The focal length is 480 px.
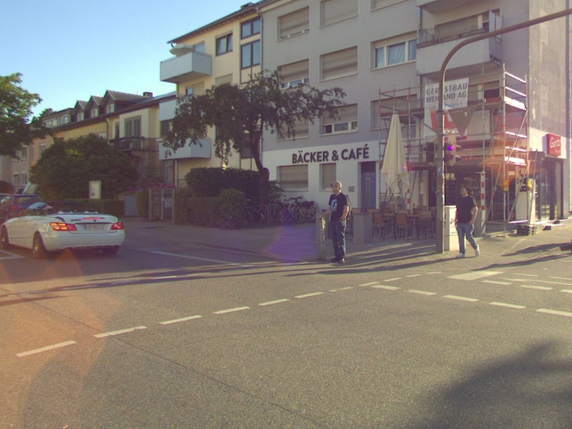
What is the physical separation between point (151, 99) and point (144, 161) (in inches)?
243

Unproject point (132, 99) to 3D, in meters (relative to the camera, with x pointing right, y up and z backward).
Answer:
(-14.23, 10.53, -46.75)

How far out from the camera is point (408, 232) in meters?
14.1

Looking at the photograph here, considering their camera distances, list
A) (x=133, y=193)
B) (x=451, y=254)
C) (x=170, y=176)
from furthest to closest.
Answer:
(x=170, y=176), (x=133, y=193), (x=451, y=254)

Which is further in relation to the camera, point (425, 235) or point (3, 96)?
point (3, 96)

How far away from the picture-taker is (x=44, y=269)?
385 inches

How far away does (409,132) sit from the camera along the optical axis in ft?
68.8

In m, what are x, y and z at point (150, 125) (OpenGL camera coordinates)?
(-10.28, 6.70, -38.32)

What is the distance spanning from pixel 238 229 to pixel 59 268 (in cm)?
903

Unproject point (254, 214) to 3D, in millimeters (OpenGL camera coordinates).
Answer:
(-1251, 2, -19914)

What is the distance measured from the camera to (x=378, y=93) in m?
22.2

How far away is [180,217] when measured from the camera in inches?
858

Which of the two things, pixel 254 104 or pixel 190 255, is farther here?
pixel 254 104

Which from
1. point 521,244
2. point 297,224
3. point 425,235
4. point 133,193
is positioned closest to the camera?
point 521,244

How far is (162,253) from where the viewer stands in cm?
1268

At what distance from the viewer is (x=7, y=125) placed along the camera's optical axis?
33.4m

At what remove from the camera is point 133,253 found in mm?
12701

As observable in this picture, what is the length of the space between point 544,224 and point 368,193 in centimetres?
811

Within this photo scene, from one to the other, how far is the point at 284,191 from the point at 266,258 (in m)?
16.0

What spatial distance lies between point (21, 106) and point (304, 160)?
2086cm

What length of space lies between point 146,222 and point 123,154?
49.4 feet

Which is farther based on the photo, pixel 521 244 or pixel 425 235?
pixel 425 235

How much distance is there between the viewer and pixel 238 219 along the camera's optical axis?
19314mm
